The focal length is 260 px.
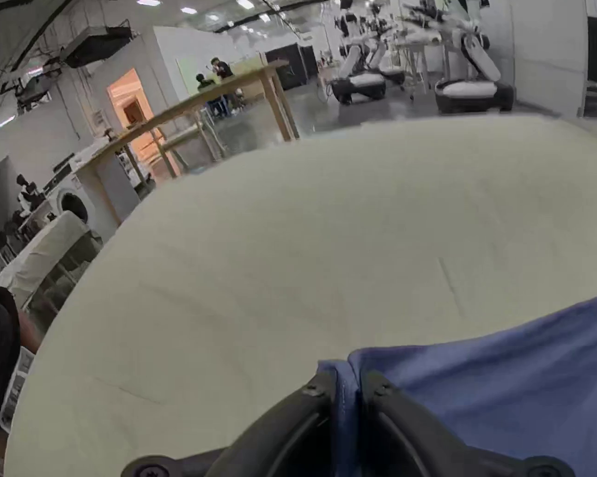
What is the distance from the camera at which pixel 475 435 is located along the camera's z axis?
0.109 m

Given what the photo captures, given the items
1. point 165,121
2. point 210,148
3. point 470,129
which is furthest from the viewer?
point 210,148

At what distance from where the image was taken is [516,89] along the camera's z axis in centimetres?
197.1

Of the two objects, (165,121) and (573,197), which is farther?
(165,121)

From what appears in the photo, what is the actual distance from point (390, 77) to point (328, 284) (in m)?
4.579

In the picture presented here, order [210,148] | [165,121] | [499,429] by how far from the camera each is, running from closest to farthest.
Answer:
[499,429] → [165,121] → [210,148]

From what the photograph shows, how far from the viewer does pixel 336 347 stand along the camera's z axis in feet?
0.797

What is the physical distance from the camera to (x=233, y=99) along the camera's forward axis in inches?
233.73

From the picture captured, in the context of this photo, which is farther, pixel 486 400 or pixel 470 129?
pixel 470 129

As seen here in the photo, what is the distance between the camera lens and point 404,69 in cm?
360.5

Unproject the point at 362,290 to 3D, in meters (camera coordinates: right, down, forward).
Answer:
(0.072, 0.059, 0.288)

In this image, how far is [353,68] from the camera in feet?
9.890

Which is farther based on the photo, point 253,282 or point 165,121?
point 165,121

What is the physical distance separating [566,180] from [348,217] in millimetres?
446

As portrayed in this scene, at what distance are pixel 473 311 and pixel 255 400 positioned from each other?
0.775 ft

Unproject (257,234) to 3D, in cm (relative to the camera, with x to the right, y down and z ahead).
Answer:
(-7.1, -0.8, 45.5)

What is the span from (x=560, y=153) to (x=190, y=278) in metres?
0.843

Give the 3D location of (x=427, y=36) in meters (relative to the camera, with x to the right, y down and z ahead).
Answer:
(1.498, -2.684, 2.473)

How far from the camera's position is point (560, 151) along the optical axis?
0.392 m

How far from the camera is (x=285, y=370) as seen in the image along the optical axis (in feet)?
0.788

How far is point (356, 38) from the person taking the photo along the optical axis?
2627mm

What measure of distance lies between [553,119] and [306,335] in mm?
1070

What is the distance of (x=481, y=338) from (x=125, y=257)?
748mm
